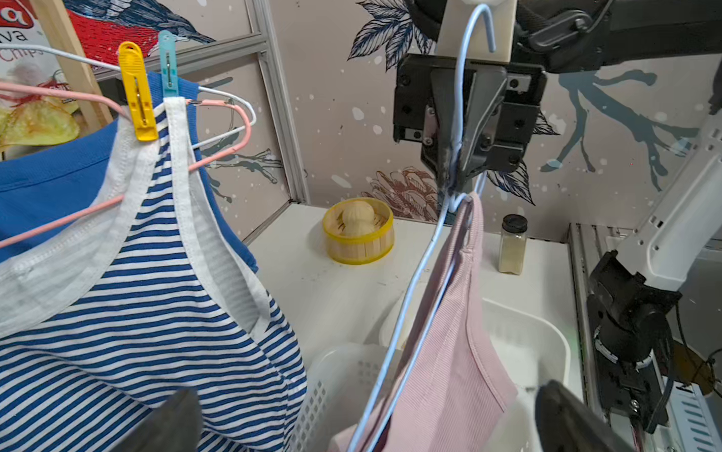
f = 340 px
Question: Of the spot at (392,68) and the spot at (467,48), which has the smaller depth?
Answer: The spot at (467,48)

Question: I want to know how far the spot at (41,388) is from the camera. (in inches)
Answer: 11.0 in

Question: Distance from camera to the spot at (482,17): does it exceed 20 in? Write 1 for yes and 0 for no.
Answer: 0

